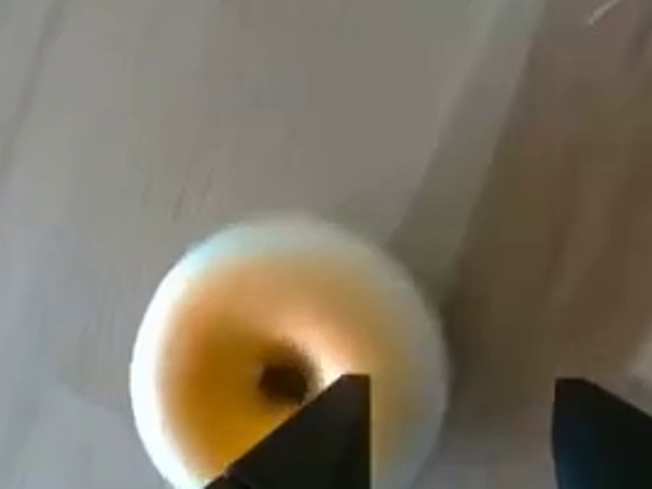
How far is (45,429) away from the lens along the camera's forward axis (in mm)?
144

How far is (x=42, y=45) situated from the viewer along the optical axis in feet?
0.453

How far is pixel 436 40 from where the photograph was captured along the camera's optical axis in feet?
0.407

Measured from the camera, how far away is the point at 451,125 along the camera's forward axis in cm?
12.5

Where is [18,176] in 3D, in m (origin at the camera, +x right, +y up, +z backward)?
(-0.052, 0.011, -0.141)

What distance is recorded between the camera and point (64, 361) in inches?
5.59

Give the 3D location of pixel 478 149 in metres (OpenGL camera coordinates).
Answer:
(0.024, 0.015, -0.124)

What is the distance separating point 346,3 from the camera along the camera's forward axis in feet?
0.416

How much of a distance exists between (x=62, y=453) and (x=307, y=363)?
0.054 meters

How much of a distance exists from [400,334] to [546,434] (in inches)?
1.23

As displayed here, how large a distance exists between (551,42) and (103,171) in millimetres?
76

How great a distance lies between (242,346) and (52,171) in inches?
1.90

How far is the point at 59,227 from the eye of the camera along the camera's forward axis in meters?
0.140

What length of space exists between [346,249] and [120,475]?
0.060 metres

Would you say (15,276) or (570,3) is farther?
(15,276)

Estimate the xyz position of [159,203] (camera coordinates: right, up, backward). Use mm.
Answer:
(-27, 7, -136)

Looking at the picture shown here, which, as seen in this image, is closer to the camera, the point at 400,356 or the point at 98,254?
the point at 400,356

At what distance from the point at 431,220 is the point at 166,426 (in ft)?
0.170

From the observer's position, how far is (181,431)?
119mm

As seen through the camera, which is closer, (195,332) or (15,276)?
(195,332)

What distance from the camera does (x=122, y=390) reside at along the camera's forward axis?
0.140 m
